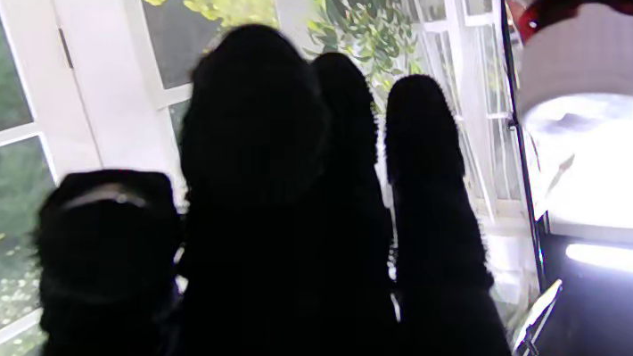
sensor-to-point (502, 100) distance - 124.1 cm
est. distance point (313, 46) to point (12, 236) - 44.5 cm
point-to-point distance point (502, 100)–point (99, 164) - 103.8 cm
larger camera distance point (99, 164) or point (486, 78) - point (486, 78)
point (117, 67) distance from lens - 49.1 cm
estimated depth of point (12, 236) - 45.1 cm
